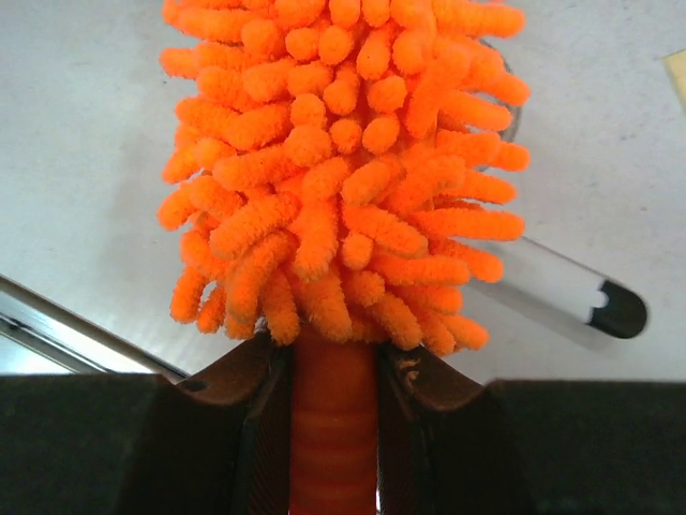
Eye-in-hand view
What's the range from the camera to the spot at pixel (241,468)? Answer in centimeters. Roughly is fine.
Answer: About 6 centimeters
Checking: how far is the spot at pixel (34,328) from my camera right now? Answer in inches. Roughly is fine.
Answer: About 8 inches
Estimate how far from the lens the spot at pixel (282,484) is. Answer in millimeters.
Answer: About 92 millimeters
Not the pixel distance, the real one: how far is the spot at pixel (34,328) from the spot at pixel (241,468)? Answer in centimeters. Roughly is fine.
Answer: About 21 centimeters
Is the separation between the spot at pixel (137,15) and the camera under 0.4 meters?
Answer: Yes
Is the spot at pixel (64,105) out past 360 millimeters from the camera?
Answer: No
